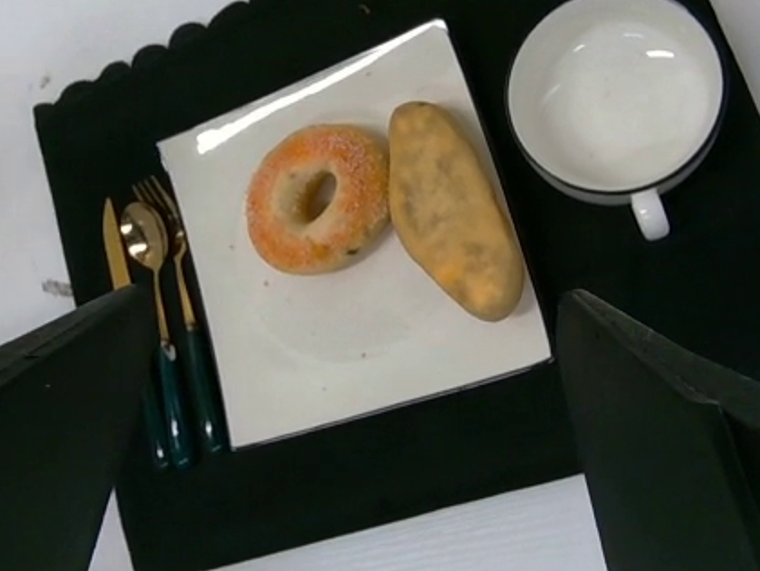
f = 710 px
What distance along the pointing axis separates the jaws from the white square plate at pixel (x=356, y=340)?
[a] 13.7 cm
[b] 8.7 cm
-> [a]
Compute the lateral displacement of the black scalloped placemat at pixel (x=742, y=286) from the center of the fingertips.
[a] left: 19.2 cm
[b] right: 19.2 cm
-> [b]
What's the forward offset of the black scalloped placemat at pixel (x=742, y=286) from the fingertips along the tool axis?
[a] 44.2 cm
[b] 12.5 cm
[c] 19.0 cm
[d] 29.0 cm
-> [b]
